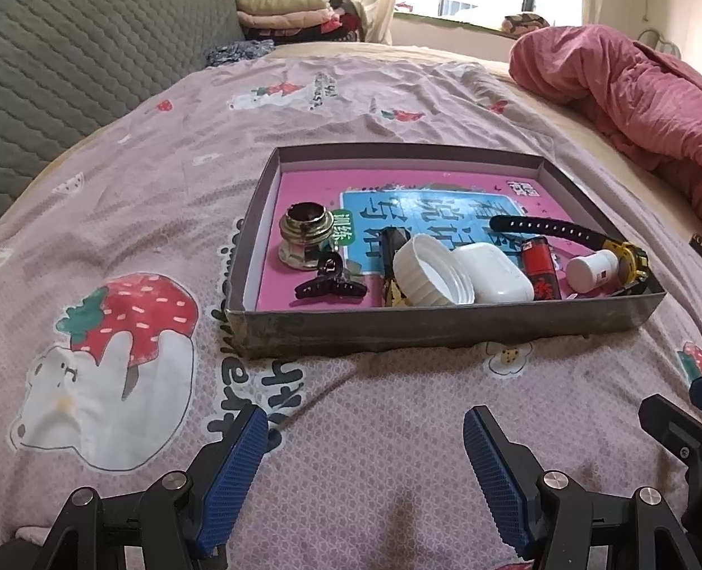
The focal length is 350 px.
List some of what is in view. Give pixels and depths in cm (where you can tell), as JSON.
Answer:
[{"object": "shallow grey box", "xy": [431, 328], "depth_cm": 18.2}, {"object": "strawberry-print sheet", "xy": [151, 216], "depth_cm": 28.3}, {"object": "brass fitting", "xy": [308, 230], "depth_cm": 22.1}, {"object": "black-strapped yellow watch", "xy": [622, 258], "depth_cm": 21.2}, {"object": "grey quilted headboard", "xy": [38, 76]}, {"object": "white ribbed lid", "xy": [434, 270], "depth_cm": 18.5}]

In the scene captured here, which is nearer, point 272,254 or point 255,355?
point 255,355

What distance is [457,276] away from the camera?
0.646 feet

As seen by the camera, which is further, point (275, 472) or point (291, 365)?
point (291, 365)

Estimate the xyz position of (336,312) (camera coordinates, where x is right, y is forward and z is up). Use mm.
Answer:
(-7, 169, -13)

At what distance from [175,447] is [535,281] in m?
0.240

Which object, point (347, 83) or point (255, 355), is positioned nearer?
point (255, 355)

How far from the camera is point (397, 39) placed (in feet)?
7.637

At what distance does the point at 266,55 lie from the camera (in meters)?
1.200

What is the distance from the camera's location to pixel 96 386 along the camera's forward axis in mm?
163

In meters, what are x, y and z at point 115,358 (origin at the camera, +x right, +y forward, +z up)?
(-0.149, 0.178, -0.042)

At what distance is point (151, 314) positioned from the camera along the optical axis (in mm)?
201

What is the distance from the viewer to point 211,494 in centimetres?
6.6

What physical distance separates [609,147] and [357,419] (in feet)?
2.788

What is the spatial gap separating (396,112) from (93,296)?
493mm

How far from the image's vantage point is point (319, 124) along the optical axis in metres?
0.456

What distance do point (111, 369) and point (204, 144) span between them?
0.342m

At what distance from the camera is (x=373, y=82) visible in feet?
2.126
